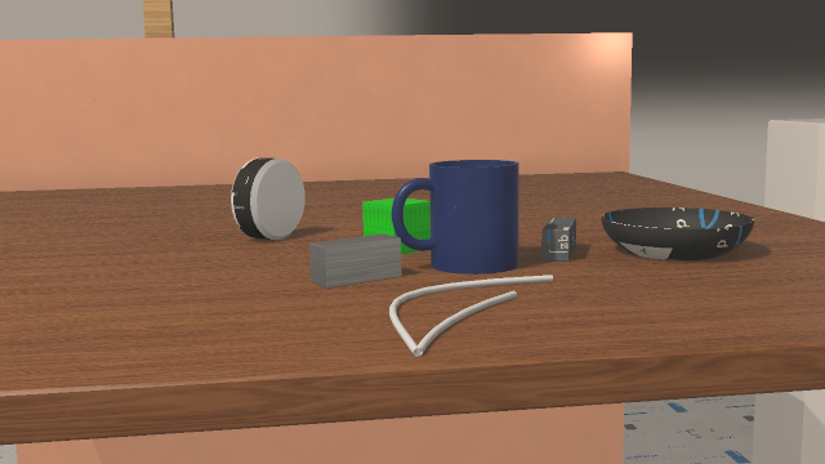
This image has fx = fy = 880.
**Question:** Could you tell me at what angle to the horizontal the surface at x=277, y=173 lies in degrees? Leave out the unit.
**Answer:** 90

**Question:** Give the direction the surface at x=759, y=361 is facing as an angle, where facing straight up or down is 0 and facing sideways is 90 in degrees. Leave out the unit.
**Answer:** 90

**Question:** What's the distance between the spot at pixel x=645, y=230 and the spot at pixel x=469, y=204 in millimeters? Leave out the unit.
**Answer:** 160

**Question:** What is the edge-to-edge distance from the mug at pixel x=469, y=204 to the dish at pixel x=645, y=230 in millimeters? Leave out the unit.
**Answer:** 89

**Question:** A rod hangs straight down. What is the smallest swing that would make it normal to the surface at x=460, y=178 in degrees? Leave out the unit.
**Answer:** 90

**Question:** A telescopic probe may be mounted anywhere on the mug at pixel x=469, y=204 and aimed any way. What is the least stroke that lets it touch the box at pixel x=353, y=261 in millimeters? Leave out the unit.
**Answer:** 8

